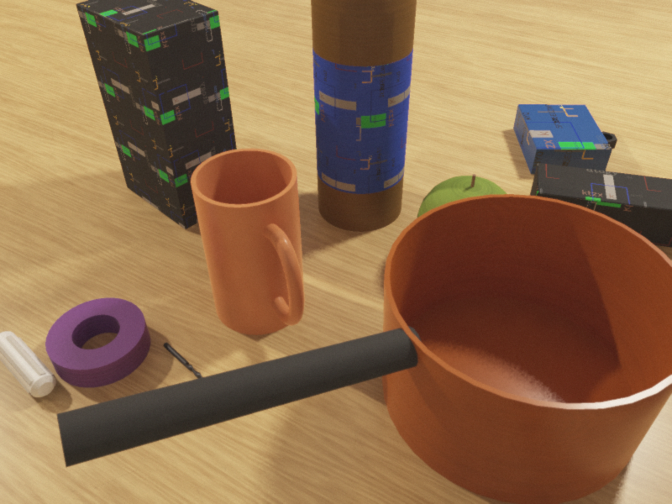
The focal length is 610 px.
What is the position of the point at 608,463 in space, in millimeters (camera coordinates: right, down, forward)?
(145, 112, 326)

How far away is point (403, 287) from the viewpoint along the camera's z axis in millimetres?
409

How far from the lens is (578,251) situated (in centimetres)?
41.3

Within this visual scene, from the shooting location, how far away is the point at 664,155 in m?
0.620

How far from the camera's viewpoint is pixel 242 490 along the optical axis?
0.353 m

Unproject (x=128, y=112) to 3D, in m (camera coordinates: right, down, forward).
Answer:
(-0.169, -0.114, 0.501)

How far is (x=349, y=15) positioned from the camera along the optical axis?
0.412 meters

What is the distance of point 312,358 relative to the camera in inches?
11.51

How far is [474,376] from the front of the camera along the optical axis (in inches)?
16.05

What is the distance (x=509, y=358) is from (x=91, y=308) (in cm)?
29.6

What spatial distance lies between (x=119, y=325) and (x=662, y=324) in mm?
353

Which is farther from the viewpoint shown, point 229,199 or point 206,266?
point 206,266

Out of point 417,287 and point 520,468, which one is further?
point 417,287

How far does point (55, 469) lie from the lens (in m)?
0.364

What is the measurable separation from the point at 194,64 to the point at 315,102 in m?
0.096

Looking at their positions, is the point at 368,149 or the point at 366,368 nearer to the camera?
the point at 366,368

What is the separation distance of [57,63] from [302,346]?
59.6 centimetres
